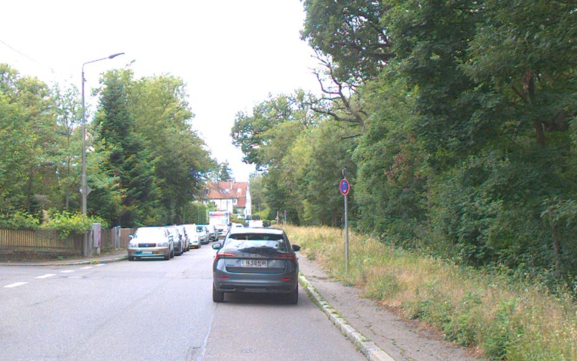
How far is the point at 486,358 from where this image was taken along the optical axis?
9681 millimetres

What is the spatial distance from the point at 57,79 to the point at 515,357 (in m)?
30.0

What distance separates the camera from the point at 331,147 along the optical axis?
6253cm

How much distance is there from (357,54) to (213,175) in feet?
137

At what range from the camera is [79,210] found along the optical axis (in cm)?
4113

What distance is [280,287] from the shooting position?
1592cm

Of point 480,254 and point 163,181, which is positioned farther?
point 163,181

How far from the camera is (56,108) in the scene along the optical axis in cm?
3614

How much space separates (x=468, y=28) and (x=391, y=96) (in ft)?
81.0

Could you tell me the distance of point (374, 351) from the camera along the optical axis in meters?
10.1

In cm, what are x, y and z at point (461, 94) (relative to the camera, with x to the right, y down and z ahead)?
(410, -194, 2045)

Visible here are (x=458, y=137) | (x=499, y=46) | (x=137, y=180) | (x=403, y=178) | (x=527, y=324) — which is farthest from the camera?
(x=137, y=180)

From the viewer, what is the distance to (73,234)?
33.9m

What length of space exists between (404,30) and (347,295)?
6256mm

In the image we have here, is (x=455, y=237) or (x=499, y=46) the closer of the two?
(x=499, y=46)

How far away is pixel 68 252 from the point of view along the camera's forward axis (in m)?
33.4

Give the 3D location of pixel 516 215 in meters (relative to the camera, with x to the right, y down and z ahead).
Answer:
(6.07, 0.90, 22.96)

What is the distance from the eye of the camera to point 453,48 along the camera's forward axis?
64.9 feet

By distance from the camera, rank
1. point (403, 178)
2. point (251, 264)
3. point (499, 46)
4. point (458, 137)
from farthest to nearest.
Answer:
point (403, 178) → point (458, 137) → point (251, 264) → point (499, 46)

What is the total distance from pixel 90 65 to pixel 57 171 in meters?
6.46

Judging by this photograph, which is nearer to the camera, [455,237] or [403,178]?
[455,237]

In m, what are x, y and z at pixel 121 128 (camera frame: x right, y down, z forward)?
(-10.18, -3.03, 51.71)

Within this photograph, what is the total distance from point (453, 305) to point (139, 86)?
54862mm
